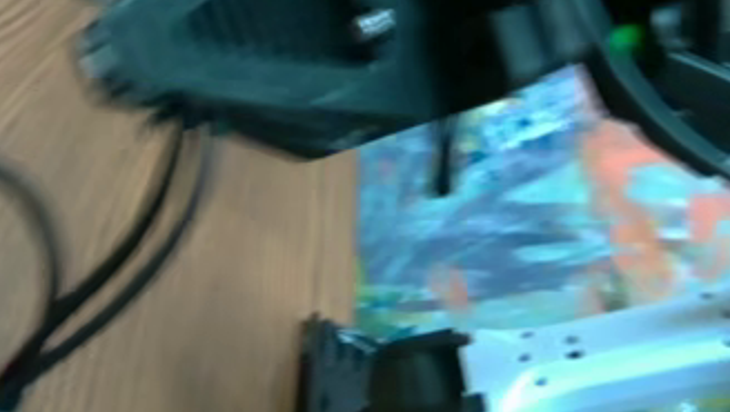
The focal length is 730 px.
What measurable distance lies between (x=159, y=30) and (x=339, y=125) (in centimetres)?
5.1

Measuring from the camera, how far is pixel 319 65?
160 millimetres

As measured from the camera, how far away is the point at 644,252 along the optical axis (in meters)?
1.151

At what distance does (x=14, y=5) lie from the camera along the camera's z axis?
0.647 m

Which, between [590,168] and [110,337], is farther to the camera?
[590,168]

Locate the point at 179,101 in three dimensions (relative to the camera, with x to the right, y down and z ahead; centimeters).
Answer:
(-3.7, -2.1, 14.3)

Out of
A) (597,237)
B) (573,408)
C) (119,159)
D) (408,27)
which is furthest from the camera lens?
(597,237)

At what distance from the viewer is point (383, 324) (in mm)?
1274

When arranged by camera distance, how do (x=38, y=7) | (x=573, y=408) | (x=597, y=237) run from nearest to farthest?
1. (x=573, y=408)
2. (x=38, y=7)
3. (x=597, y=237)

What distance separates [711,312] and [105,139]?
0.486 metres

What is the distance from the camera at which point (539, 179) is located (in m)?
1.078

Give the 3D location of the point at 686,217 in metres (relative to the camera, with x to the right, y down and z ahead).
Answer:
(0.480, 0.016, 1.107)

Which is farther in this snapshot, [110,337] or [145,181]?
[145,181]

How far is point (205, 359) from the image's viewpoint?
555mm

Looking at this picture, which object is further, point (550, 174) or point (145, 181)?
point (550, 174)

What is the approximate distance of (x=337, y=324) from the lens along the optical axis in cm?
65.7

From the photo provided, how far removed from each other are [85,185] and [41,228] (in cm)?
6.7

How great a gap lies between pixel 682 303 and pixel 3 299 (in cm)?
43.5

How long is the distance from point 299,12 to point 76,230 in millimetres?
435

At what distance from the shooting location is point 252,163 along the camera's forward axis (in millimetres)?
752

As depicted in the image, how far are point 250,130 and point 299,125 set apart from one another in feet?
0.038

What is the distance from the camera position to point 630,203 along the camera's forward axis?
1097 mm

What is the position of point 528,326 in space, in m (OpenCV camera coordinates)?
(0.278, 0.205, 1.260)
